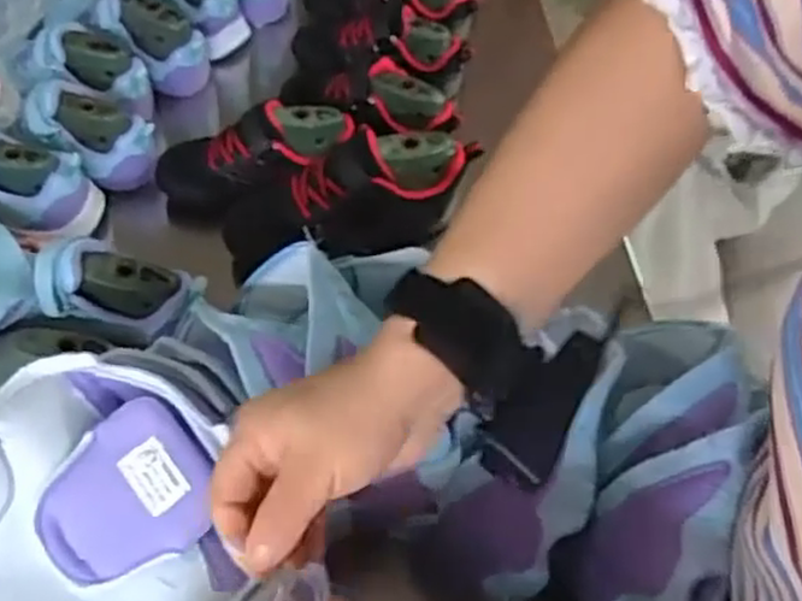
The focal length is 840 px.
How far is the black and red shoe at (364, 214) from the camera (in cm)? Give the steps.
Opposite edges: (225, 220), (468, 169)
True span across the line of sight ≈ 18.7 cm
Apparent span = √((468 − 225)² + (220 − 169)²) = 248 px
Distance from the camera = focal length × true span ÷ apparent span = 840 × 18.7 ÷ 248 = 63.3 cm
